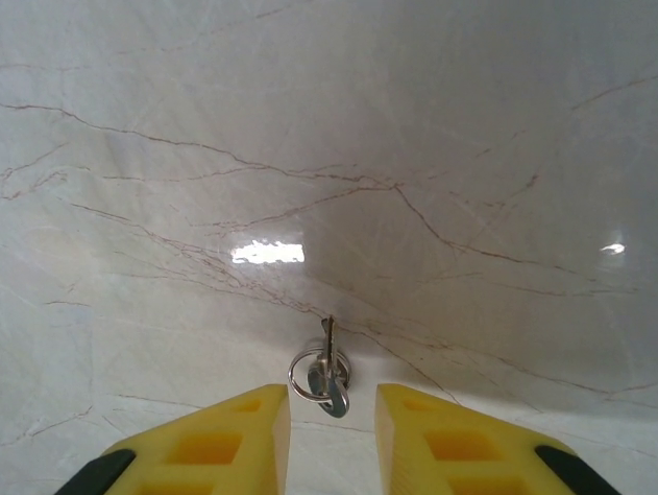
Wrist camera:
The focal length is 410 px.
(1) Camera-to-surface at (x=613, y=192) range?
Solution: around 68mm
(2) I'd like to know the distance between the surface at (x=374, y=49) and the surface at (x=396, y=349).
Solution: around 63mm
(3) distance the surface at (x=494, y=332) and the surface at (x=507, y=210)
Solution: around 27mm
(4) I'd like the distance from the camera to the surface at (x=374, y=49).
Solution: around 69mm
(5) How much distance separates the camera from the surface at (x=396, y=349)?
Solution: around 95mm
